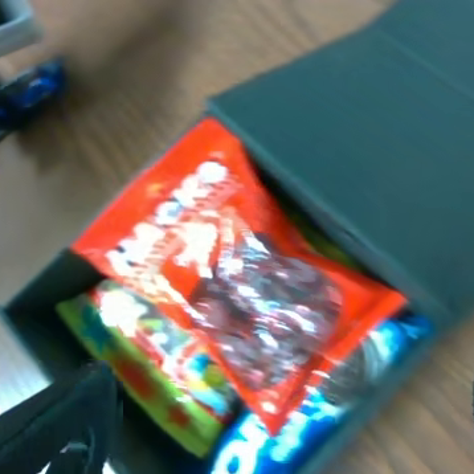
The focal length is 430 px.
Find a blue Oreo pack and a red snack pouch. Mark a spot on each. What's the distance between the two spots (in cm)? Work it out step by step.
Blue Oreo pack: at (256, 454), depth ≈ 25.2 cm
Red snack pouch: at (193, 238), depth ≈ 25.0 cm
Offset in the image plane ≈ 13.2 cm
Depth offset = 25.2 - 25.0 = 0.2 cm
Straight-line distance = √(offset in the image plane² + depth offset²) = √(13.2² + 0.2²) = 13.2 cm
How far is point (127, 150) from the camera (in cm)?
36.8
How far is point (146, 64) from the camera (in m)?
0.39
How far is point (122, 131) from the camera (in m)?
0.37
